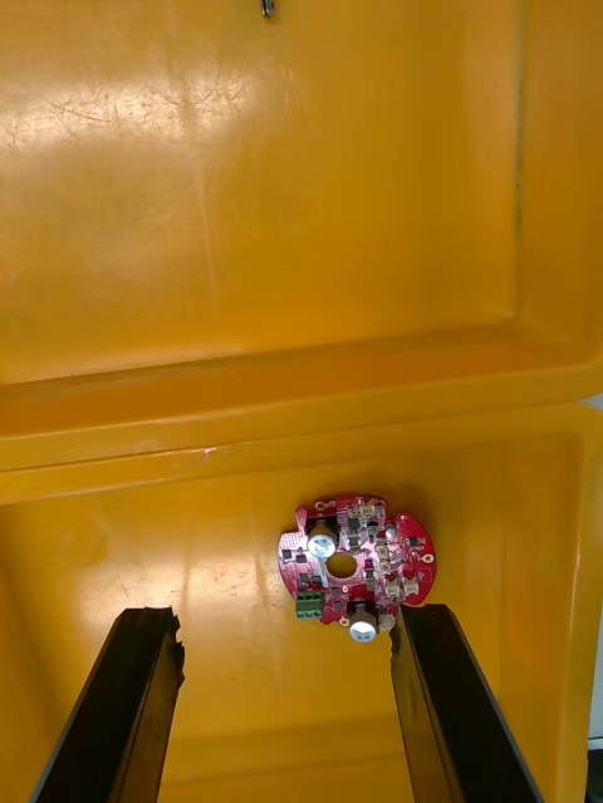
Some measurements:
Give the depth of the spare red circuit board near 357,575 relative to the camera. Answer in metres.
About 0.29 m.

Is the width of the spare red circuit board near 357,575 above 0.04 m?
Yep

